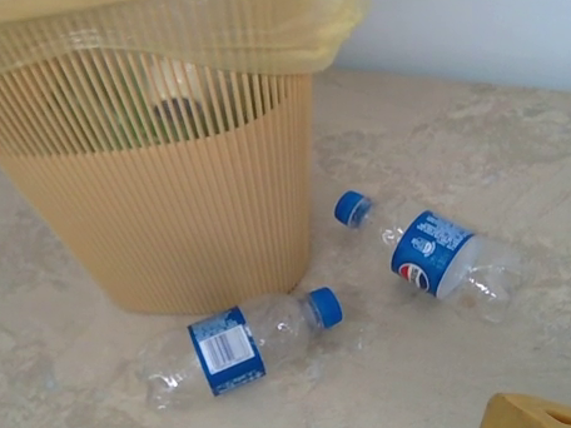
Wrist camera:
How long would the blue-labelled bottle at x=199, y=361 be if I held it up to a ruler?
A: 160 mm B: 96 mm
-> A
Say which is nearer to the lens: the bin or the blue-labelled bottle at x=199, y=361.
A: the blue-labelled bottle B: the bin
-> B
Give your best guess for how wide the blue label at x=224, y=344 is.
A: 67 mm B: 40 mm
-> B
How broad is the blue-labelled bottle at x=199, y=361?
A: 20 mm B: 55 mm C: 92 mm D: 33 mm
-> B
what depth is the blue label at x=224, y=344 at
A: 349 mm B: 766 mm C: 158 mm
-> A
